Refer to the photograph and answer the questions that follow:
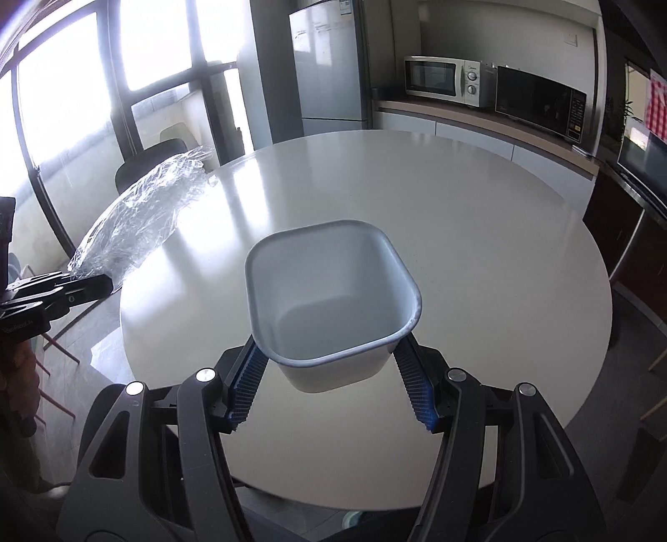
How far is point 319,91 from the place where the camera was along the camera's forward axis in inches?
49.81

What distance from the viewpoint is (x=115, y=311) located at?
4.085 feet

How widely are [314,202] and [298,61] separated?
1420mm

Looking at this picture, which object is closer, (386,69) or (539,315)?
(539,315)

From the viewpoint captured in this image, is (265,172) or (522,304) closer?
(522,304)

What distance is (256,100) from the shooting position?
1.509 m

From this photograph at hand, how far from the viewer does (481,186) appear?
374 millimetres

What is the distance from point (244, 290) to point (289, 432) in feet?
0.471

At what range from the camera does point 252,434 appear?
0.458 feet

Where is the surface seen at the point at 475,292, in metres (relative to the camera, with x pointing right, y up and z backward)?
(0.133, -0.026, -0.214)

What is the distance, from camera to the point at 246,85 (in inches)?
58.60

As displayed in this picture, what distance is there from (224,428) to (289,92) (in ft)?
5.998

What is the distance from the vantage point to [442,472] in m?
0.041

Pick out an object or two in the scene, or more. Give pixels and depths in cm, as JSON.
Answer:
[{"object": "white square plastic cup", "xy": [329, 300], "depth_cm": 12.3}]

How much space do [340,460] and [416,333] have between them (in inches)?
4.38

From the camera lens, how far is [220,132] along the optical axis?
1.779 metres

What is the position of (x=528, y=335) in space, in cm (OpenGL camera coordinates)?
(16.8, -6.2, -17.0)

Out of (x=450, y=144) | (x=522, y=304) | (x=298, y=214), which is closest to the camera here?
(x=522, y=304)
